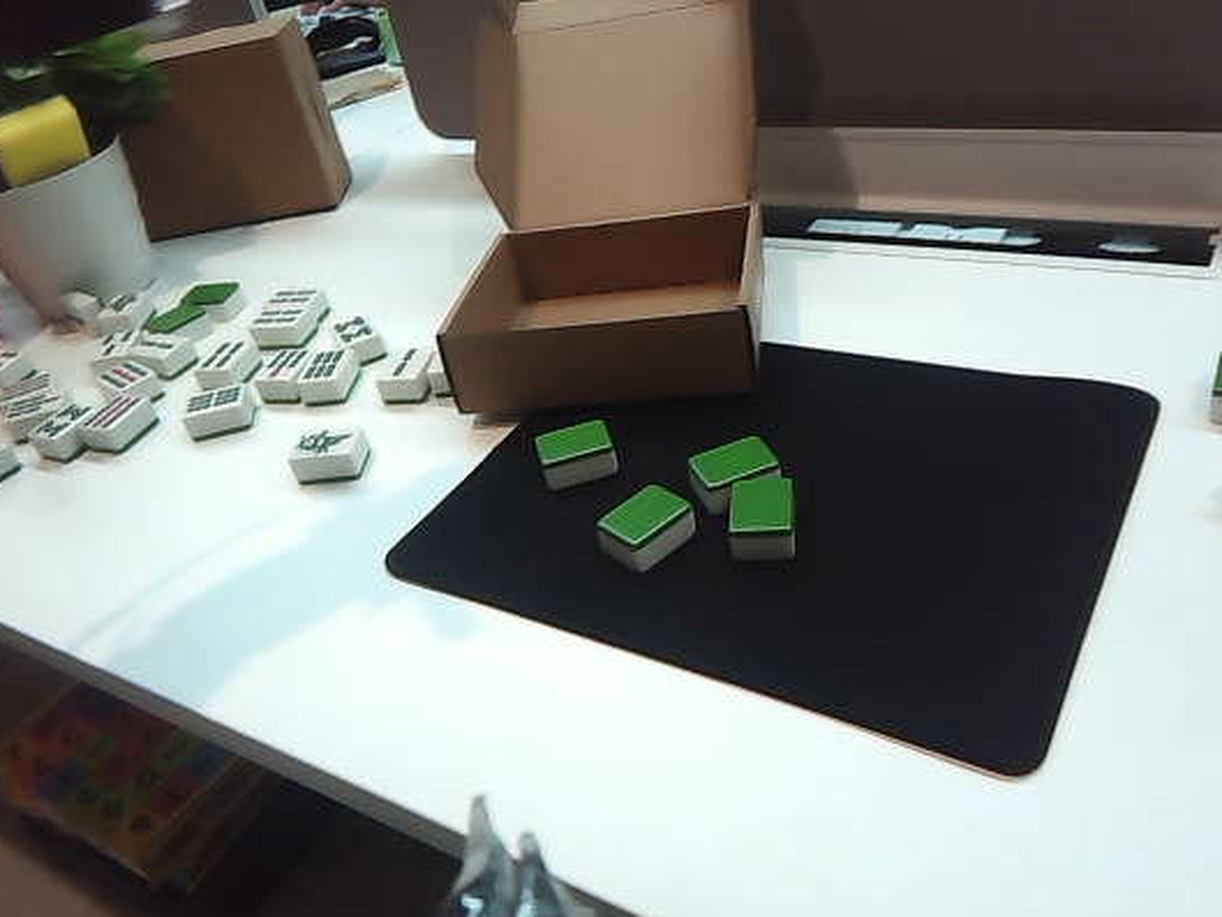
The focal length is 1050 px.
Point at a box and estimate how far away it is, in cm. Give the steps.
Location: (241, 148)
Edge pixels: (208, 34), (250, 221)
Size in the image = √((250 − 208)² + (221 − 34)²) = 192 px
True size ≈ 18.2 cm
Distance = focal length × true size / size in the image = 1050 × 18.2 / 192 = 99.5 cm
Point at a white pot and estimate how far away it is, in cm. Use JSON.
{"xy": [68, 232], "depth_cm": 93.3}
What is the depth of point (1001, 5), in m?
0.787
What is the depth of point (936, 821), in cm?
41.6
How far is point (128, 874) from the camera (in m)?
1.384
